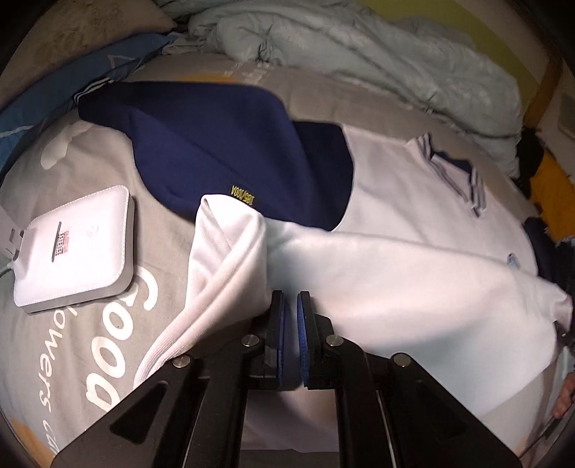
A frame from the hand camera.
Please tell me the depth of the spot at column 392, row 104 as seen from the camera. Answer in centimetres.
about 39.9 cm
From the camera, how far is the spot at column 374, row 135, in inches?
about 11.3 in
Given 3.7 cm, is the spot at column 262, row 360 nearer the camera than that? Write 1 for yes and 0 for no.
0
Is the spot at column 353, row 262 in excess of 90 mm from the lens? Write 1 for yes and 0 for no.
1
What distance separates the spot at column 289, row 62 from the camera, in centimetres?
about 39.2 cm
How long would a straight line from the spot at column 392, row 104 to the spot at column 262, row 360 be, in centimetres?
about 54.7 cm
